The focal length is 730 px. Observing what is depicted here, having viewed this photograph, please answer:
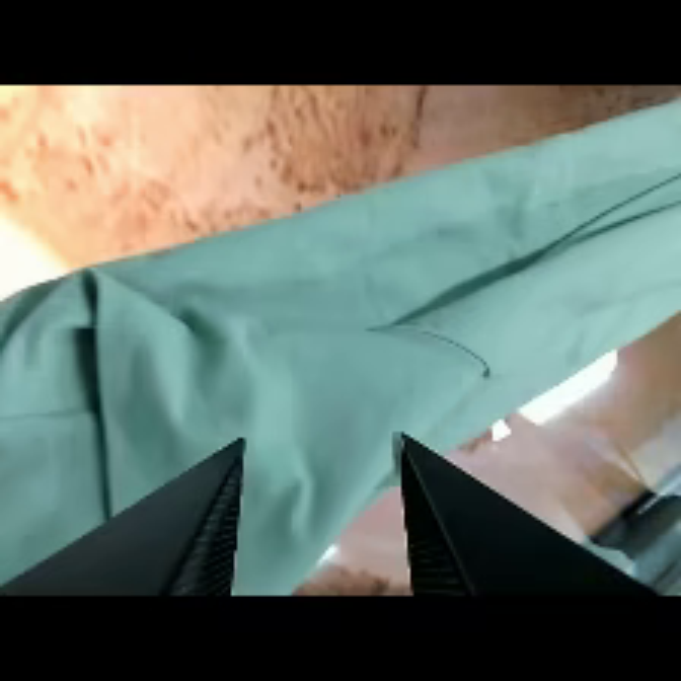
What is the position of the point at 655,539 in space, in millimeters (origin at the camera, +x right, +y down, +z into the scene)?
(291, 162, 630)

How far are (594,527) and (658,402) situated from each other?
113 millimetres

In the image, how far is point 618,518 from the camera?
1.995ft

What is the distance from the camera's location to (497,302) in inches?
15.75

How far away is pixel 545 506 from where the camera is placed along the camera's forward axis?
526 millimetres

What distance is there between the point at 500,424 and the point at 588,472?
0.438 feet

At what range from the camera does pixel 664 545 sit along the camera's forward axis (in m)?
0.64

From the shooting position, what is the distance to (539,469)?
1.663 ft

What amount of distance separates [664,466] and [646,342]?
14.5 centimetres

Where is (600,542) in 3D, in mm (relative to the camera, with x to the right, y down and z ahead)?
(232, 156, 598)

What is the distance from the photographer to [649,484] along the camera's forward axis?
62.3 cm

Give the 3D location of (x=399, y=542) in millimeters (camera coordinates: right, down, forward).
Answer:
(49, 113, 435)

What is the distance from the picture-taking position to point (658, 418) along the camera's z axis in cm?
59.8

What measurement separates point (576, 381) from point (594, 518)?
14.1 cm

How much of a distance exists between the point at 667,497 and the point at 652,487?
0.107 feet

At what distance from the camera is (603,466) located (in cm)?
56.4

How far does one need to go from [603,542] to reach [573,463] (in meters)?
0.11

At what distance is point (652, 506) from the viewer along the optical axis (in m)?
0.64
